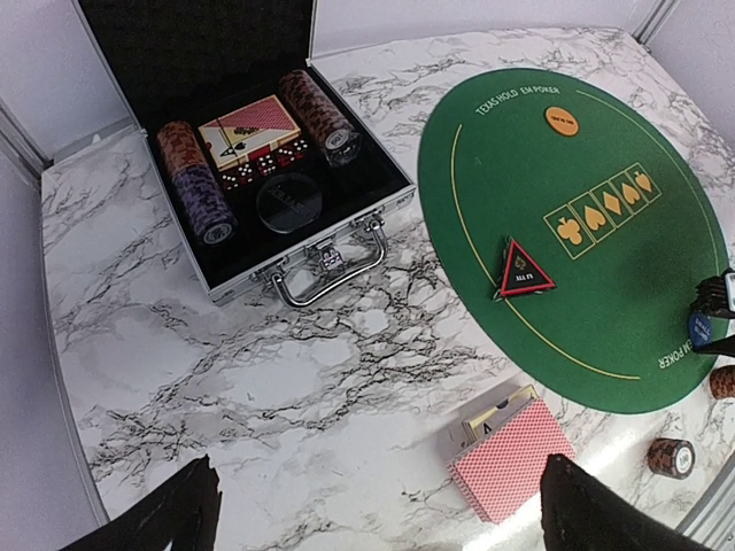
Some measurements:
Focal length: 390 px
camera range to the spot at column 495, row 309: 0.340 m.
camera range to the spot at column 231, row 208: 0.335 m.
camera range to the spot at column 573, row 437: 0.305 m.
camera range to the spot at column 248, row 308: 0.320 m.
camera range to the spot at column 110, row 299: 0.307 m.
camera range to the spot at column 365, row 378: 0.310 m.
the spot at column 145, row 185 distance from viewpoint: 0.351 m.
